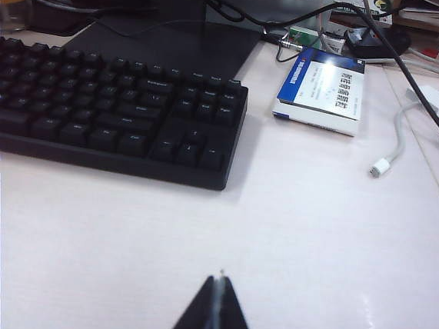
- How far left or right of the fingertips is the keyboard at pixel (115, 110)? Tell me briefly.
- Looks like 0.115 meters left.
- Along the gripper's forward direction, how far do the fingertips have left to the keyboard at pixel (115, 110)? Answer in a sentence.
- That'd be 0.225 meters.
